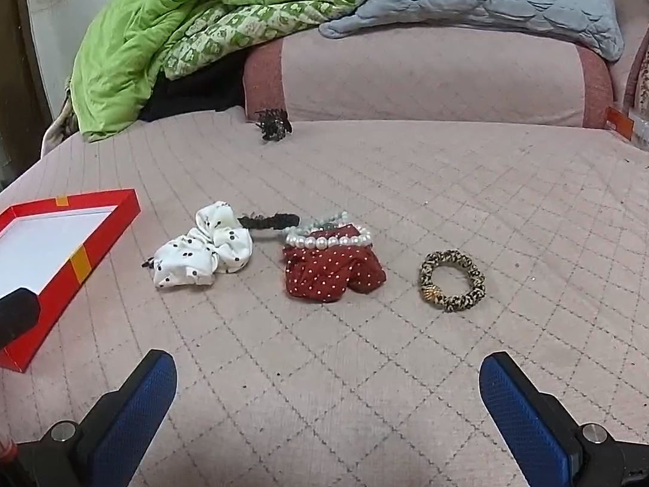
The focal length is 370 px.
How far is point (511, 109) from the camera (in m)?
0.623
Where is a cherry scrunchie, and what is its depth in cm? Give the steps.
Pixel: (320, 276)
Opposite edges: (285, 274), (384, 272)
Span in pixels = sqrt((384 - 285)**2 + (274 - 272)**2) = 99 px
Real span ~ 7.4 cm
Distance from the camera = focal length * real span / span in pixels = 370 * 7.4 / 99 = 27.7 cm
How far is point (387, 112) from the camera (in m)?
0.671
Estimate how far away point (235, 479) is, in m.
0.162
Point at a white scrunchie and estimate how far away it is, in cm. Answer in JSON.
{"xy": [216, 246], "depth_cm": 30.2}
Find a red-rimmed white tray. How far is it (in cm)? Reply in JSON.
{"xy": [43, 246], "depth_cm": 35.1}
